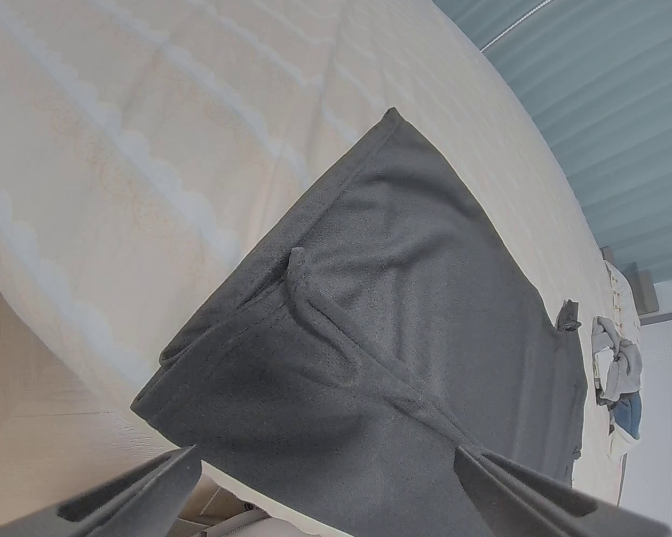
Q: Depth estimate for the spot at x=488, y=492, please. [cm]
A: 5.8cm
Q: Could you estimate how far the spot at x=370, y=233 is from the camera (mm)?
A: 192mm
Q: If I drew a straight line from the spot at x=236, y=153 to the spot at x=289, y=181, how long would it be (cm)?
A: 3.7cm
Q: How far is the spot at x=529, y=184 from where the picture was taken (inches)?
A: 20.1in
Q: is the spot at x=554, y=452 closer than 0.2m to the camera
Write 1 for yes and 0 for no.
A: 0
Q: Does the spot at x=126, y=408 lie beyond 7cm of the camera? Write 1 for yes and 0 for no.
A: 1
